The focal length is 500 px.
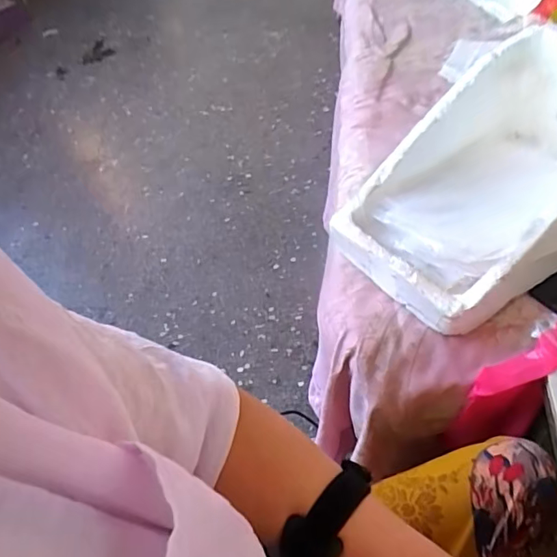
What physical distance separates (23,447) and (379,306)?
429 millimetres

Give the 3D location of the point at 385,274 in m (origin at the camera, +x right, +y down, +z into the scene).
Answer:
(0.118, -0.003, 0.549)

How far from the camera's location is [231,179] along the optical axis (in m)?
1.487

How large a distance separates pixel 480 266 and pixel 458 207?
0.362 feet

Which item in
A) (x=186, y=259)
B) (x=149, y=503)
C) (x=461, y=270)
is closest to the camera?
(x=149, y=503)

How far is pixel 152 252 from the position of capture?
4.269 ft

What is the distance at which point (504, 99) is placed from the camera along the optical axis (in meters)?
0.646

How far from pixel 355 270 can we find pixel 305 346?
45.9 centimetres

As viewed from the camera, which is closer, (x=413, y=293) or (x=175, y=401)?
(x=175, y=401)

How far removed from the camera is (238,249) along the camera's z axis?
1.262 metres

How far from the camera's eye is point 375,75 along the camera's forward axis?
91.8cm

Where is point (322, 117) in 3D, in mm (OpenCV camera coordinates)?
(143, -499, 1636)

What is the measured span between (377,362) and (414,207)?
19.5 centimetres

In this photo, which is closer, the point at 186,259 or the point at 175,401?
the point at 175,401

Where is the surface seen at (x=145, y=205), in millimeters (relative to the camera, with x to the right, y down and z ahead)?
(-377, -205, 1485)

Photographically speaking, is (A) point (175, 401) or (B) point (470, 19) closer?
(A) point (175, 401)

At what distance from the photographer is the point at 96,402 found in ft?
0.685

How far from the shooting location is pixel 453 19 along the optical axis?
1076 mm

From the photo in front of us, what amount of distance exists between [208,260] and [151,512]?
1.032 metres

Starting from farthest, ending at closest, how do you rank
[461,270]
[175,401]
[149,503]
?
[461,270] → [175,401] → [149,503]

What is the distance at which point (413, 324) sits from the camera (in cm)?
52.4

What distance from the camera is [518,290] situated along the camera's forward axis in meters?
0.517

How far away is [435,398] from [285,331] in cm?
58.5
